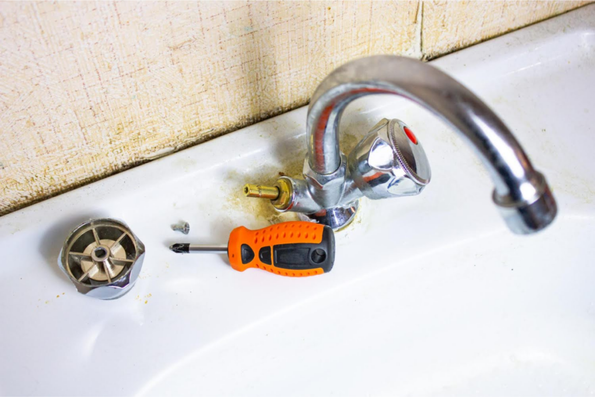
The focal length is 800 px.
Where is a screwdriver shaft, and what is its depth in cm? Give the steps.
Pixel: (198, 248)
Edge pixels: (169, 247), (226, 249)
Size in the image = sqrt((226 - 169)^2 + (249 - 247)^2) = 57 px
Actual size ≈ 3.5 cm
Depth = focal length * actual size / size in the image = 800 * 3.5 / 57 = 49.1 cm
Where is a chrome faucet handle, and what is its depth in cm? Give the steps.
Pixel: (389, 162)
Edge pixels: (347, 160), (429, 164)
Size in the image = sqrt((429 - 347)^2 + (164 - 160)^2) = 82 px
Actual size ≈ 4.7 cm
Depth = focal length * actual size / size in the image = 800 * 4.7 / 82 = 45.9 cm
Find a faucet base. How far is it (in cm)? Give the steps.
Pixel: (333, 216)
Edge pixels: (300, 220), (356, 211)
Size in the image = sqrt((356 - 300)^2 + (220 - 211)^2) = 57 px
Actual size ≈ 3.6 cm
Depth = focal length * actual size / size in the image = 800 * 3.6 / 57 = 50.5 cm
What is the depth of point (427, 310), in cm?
52.4
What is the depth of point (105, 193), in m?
0.499
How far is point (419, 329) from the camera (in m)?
0.527
